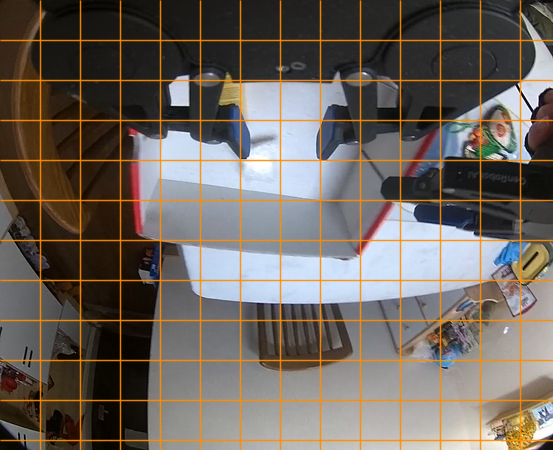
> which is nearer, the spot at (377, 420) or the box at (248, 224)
The box at (248, 224).
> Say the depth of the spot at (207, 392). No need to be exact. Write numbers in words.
Thirty-six inches.
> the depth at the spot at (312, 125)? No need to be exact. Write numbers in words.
Twelve inches.
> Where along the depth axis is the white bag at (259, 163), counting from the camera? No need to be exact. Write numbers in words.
Thirteen inches.
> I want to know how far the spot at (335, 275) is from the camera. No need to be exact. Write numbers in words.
Twenty-two inches.
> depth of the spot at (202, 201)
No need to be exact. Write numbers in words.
Thirteen inches.
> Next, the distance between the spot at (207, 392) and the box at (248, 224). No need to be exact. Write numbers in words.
Forty-one inches.
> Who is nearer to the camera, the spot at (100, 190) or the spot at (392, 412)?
The spot at (100, 190).
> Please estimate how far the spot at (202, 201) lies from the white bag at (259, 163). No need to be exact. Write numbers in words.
Four inches.
